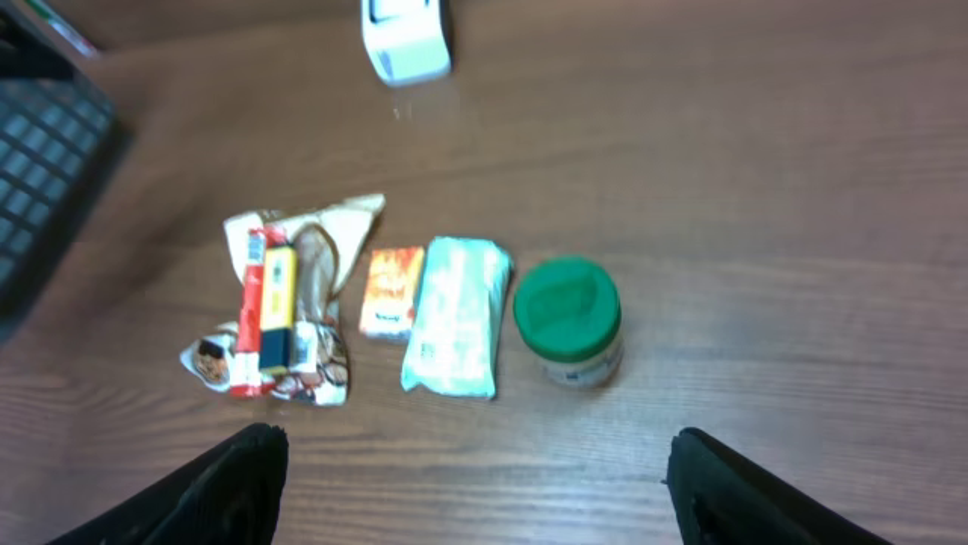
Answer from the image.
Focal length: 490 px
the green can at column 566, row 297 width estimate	6.0 cm.
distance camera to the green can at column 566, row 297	30.3 cm.
